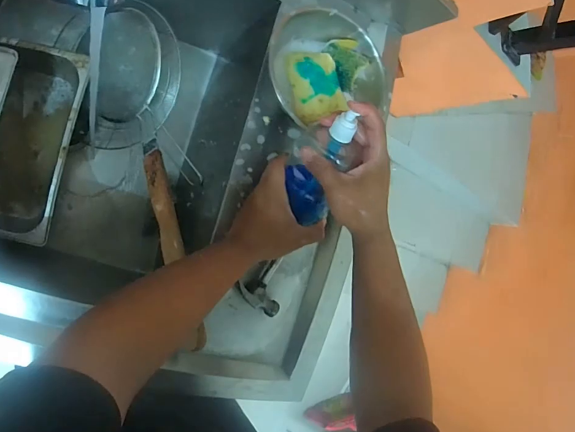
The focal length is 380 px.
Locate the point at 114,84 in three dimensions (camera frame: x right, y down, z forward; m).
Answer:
(-0.275, -0.220, 0.541)

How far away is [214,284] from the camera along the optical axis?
1.271ft

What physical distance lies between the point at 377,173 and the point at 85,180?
0.565 metres

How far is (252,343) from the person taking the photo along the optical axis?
0.550 meters

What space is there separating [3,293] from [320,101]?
500 mm

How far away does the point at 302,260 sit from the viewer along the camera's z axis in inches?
22.63

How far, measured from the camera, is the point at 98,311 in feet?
0.931

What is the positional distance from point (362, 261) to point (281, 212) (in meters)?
0.121

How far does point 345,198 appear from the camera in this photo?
0.413 metres

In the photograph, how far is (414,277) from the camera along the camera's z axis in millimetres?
1609

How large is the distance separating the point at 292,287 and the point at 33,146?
1.767 ft

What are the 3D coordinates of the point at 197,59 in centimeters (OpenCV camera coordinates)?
(-18.6, -34.6, 76.0)

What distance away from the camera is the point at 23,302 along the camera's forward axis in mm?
379

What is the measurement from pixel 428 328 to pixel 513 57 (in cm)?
140.4

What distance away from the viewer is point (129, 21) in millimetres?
536

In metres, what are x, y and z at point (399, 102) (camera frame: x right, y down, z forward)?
(0.319, -0.312, 0.988)

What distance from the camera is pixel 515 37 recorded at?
0.579 meters
